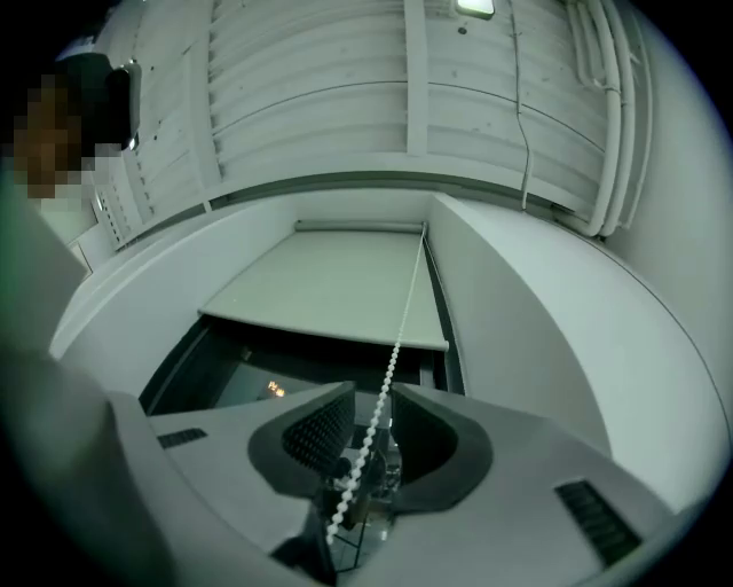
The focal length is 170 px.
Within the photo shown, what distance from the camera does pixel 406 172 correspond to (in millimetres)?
962

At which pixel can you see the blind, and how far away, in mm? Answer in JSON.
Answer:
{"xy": [332, 287], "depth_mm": 529}

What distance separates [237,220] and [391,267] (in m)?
0.64

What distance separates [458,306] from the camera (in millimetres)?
408

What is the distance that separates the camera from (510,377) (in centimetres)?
18.4

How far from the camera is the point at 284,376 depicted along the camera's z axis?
0.36 meters

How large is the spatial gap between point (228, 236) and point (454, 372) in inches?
32.56

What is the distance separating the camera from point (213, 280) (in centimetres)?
48.4

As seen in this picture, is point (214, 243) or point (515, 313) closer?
point (515, 313)

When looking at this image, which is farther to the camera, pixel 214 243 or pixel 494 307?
pixel 214 243

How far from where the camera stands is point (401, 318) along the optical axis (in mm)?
428

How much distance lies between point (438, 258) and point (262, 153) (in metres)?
1.56

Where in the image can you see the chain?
(395, 343)

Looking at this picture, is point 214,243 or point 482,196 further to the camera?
point 482,196

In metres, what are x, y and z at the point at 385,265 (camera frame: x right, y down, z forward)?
(0.062, -0.107, 0.633)

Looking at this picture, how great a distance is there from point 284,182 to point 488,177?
4.505 ft

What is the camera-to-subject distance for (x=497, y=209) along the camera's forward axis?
852 millimetres

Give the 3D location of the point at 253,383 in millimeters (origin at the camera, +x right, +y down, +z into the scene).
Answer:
(-271, 211, 338)

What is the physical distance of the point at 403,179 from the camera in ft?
3.29
